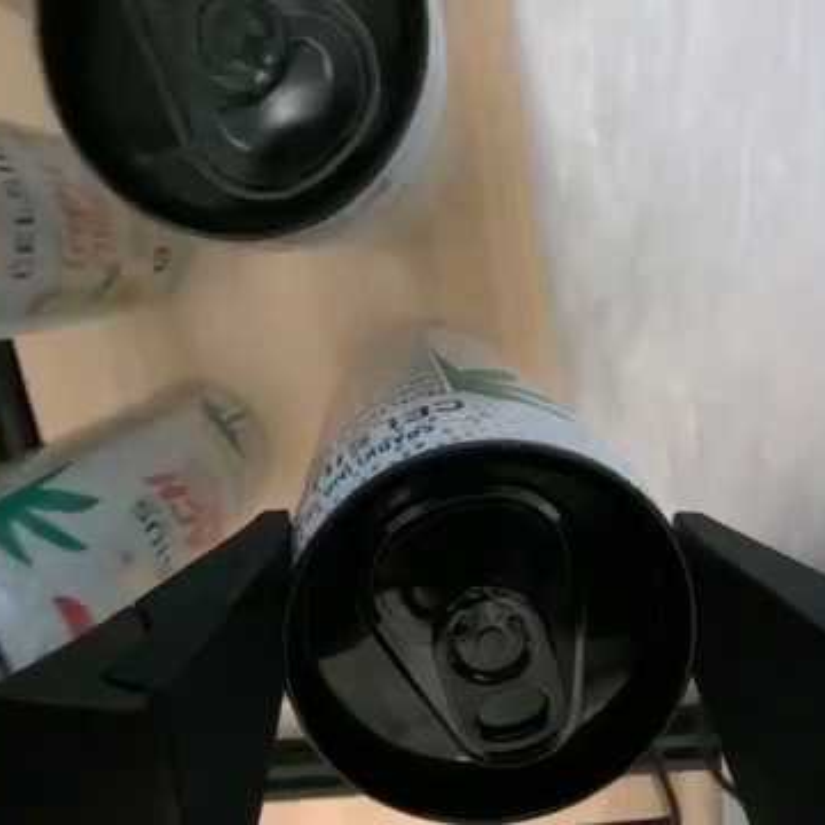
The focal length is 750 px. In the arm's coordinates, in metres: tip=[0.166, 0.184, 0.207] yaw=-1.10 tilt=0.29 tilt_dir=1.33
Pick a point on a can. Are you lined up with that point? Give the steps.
Can: pixel (484, 601)
Going straight down, the gripper lands at: (485, 549)
Offset right in the image ≈ 0.002 m
Offset up in the image ≈ 0.001 m
Image right, in the arm's axes = (cos(yaw), sin(yaw)) = (cos(-1.10), sin(-1.10)) = (0.454, -0.891)
Image up, in the arm's axes = (-sin(yaw), cos(yaw)) = (0.891, 0.454)
Move = offset right × image right + offset up × image up = 0.002 × (0.454, -0.891) + 0.001 × (0.891, 0.454) = (0.002, -0.001) m
Goal = tip + move = (0.166, 0.184) + (0.002, -0.001) = (0.168, 0.183) m
Length of the move = √(0.002² + (-0.001)²) = 0.002 m
Lined up (within 0.02 m)? 0.002 < 0.02, so yes
